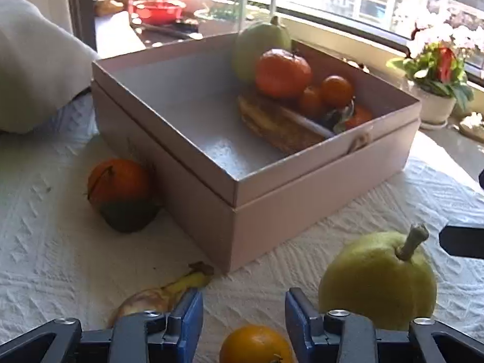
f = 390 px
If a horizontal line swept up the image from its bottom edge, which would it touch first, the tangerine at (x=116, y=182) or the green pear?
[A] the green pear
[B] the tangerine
A
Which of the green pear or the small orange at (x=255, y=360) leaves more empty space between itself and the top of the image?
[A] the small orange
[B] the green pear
A
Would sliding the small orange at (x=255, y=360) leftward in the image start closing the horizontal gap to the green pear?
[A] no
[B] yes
A
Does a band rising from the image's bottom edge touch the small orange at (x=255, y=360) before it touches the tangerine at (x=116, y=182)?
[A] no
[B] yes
B
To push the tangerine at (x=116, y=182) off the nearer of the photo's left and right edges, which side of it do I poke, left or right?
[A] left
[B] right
B
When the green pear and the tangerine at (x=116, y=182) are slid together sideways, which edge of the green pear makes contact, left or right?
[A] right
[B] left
B
